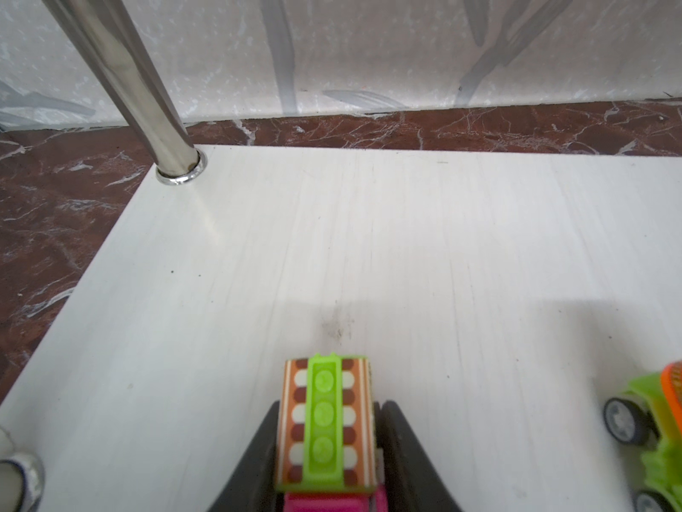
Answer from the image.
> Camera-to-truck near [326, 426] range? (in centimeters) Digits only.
7.6
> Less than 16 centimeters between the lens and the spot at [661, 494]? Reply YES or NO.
YES
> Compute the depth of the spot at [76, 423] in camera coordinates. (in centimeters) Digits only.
10.8
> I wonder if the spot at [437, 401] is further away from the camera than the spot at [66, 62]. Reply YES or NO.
NO
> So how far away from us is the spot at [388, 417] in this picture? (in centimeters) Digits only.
8.5
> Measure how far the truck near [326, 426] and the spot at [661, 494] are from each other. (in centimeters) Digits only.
9.9
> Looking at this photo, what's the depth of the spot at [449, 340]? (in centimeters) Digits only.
11.7
